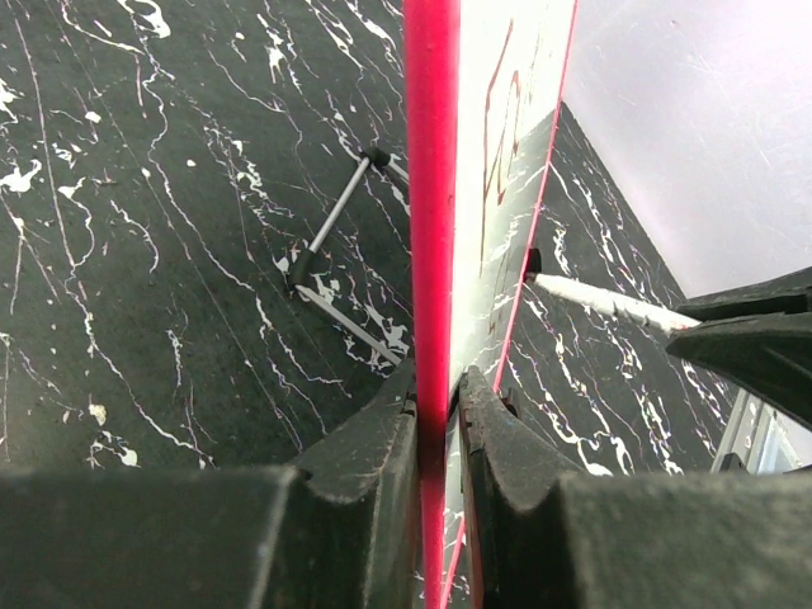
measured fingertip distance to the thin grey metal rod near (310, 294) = 180 mm
